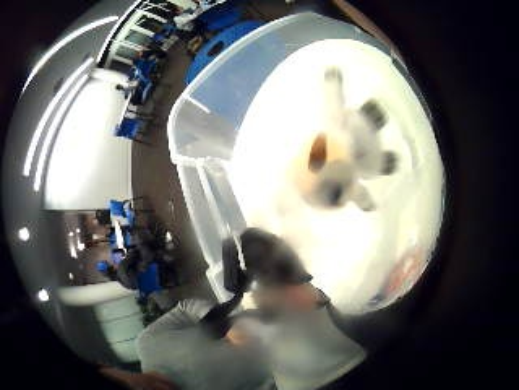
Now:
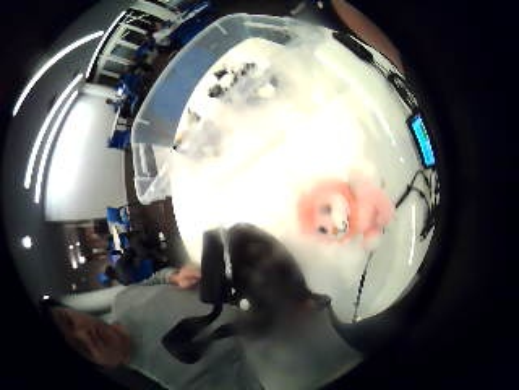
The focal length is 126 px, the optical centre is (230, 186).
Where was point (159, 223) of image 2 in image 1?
[167, 222]
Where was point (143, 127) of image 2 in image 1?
[194, 122]
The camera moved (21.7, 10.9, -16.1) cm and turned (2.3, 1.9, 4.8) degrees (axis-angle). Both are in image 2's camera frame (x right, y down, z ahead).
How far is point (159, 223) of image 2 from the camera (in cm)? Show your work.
Match in image 1: (167, 222)
Lens distortion: too large to triangulate
Depth ≈ 210.7 cm
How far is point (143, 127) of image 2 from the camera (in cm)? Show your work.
Match in image 1: (194, 122)
Lens distortion: too large to triangulate
Depth ≈ 33.5 cm
